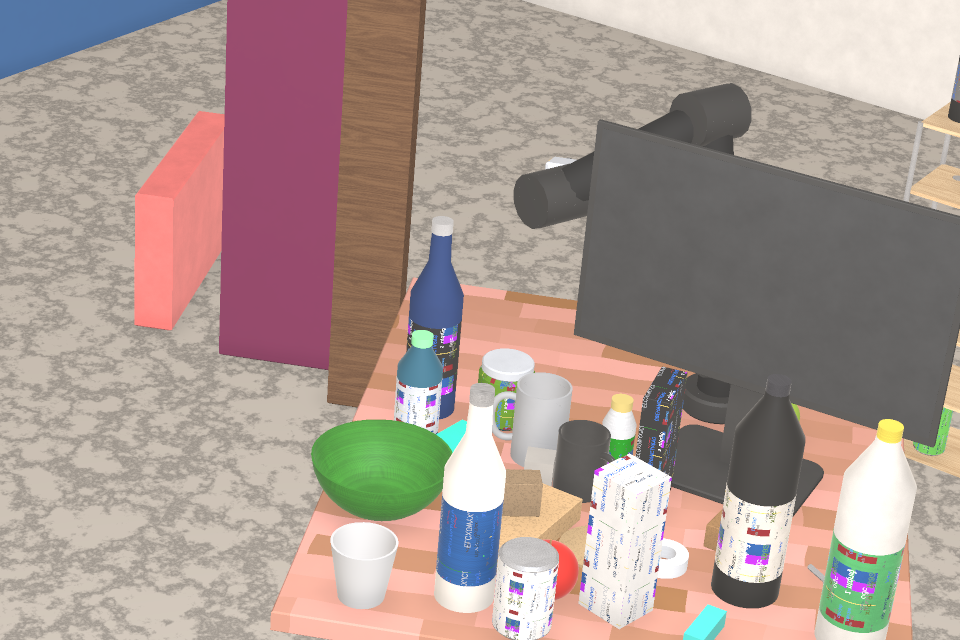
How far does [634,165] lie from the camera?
2854 mm

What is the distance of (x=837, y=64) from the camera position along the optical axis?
610.1 centimetres

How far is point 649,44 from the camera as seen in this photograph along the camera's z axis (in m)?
6.379

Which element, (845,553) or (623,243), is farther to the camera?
(623,243)

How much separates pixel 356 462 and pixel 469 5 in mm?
3871

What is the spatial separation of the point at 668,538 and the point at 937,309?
1.530 ft

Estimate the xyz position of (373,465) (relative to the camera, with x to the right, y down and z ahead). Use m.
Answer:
(-0.146, 0.199, 2.884)

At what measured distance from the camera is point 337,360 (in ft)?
14.030

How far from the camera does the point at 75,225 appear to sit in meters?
4.970

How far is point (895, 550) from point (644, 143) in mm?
655

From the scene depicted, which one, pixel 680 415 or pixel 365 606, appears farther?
pixel 680 415

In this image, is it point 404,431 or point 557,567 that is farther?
point 404,431

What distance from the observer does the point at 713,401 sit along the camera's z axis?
3085 millimetres

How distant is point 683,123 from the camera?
2.971 m

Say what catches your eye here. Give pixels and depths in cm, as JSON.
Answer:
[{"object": "bottle", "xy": [439, 308], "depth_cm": 295.7}, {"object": "box", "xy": [624, 540], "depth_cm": 257.1}]

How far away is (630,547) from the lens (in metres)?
2.568

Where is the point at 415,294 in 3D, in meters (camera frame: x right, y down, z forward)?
(-0.091, -0.036, 2.969)

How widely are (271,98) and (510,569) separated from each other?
1858 millimetres
